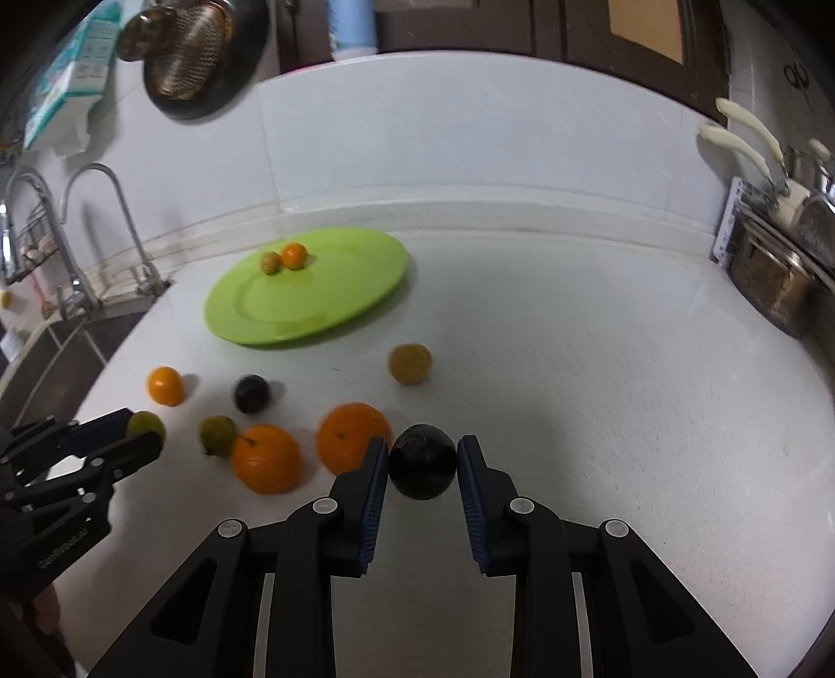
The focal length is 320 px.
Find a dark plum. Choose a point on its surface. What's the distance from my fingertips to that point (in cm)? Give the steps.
Where the fingertips would meet: pixel (424, 446), depth: about 12.9 cm
Dark plum: pixel (423, 462), depth: about 11.3 cm
Forward = object depth - fingertip depth = 11.3 - 12.9 = -1.6 cm
Right of the fingertips: about 0.0 cm
Down from the fingertips: about 0.1 cm
Straight-line distance = sqrt(forward^2 + right^2 + down^2) = sqrt((-1.6)^2 + 0.0^2 + 0.1^2) = 1.6 cm
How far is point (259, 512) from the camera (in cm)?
15.0
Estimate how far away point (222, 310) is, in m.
0.274
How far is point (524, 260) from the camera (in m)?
0.338
